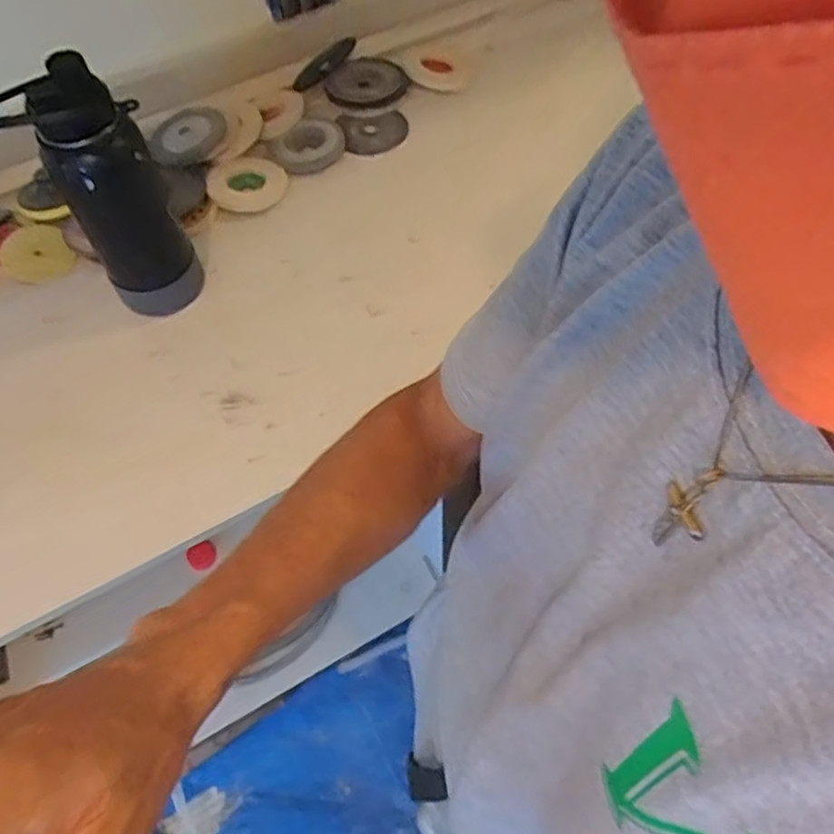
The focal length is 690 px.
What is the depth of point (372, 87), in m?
0.96
